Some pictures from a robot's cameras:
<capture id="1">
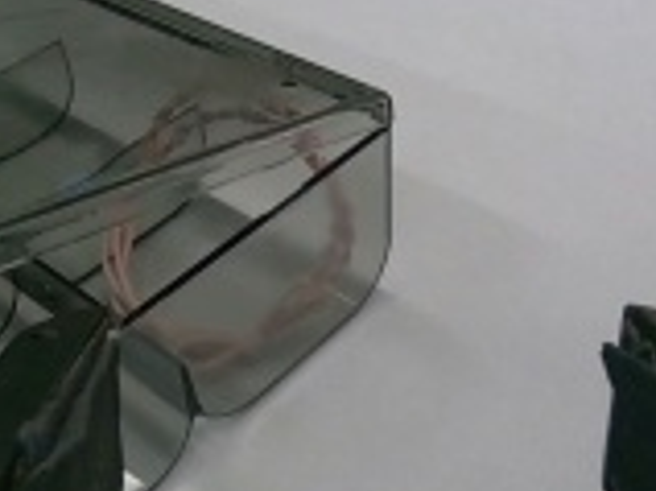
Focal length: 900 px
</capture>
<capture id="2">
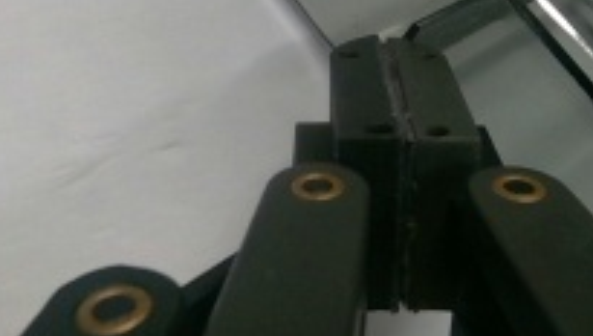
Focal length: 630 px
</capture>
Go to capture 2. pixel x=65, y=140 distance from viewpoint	10.8 cm
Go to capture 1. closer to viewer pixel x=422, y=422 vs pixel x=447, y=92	pixel x=422, y=422
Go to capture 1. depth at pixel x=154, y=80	23.1 cm
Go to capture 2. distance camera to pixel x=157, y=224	10.6 cm
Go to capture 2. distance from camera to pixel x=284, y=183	7.8 cm
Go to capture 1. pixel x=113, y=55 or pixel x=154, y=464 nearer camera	pixel x=154, y=464
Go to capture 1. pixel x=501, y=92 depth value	26.8 cm
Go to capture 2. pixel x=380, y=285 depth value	8.8 cm
